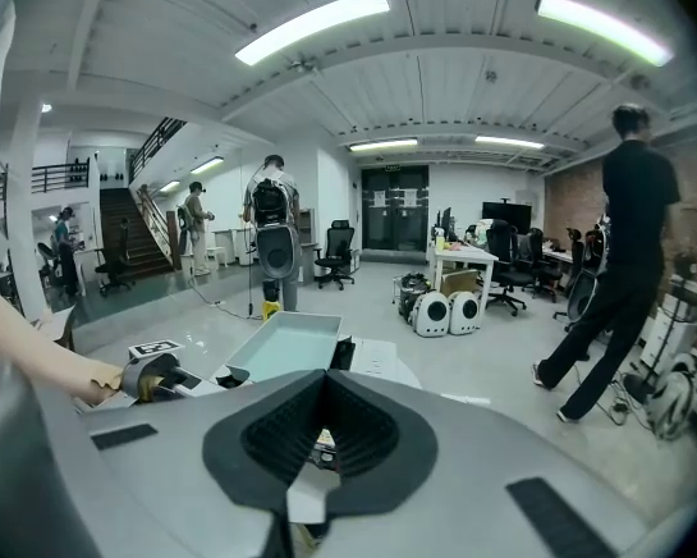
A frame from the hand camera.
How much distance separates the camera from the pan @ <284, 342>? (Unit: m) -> Maybe 0.37 m.
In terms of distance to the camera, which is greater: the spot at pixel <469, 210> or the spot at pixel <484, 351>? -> the spot at pixel <469, 210>
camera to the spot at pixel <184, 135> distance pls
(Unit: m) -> Its depth is about 2.21 m.
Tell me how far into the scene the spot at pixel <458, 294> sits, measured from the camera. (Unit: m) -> Approximately 1.76 m.
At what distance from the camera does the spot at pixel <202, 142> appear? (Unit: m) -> About 2.58 m.
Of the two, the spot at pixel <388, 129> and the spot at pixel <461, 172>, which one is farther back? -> That's the spot at pixel <461, 172>.
